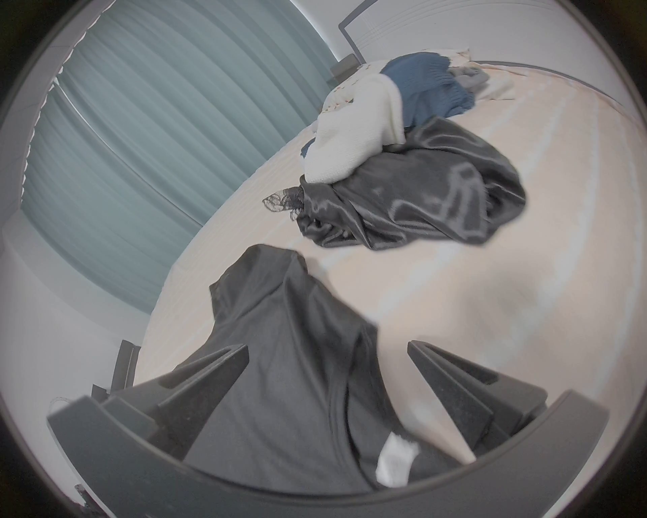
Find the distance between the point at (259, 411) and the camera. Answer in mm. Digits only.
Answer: 122
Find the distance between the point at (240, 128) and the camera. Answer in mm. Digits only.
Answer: 1009
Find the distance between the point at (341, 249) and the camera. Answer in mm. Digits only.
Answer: 187
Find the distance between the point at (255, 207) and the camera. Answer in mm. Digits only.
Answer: 460
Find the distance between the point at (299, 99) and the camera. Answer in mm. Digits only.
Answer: 1009
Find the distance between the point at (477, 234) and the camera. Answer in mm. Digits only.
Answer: 100
